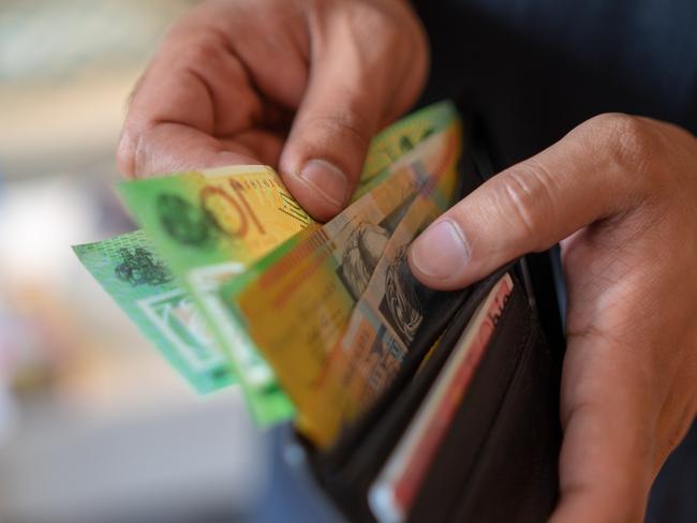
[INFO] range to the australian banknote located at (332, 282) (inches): 14
